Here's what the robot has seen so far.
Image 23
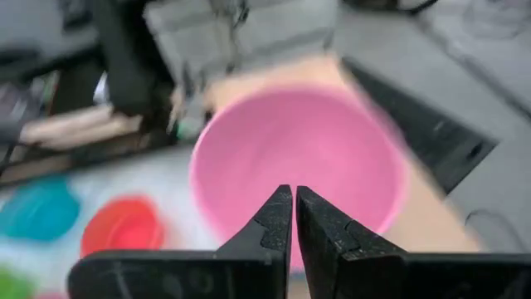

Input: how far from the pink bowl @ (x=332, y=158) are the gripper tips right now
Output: 13.8 cm
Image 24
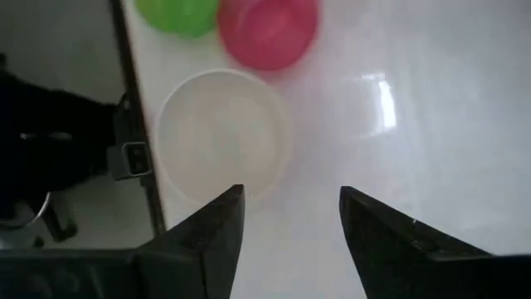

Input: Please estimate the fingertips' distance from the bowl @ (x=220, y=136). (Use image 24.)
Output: 24.4 cm
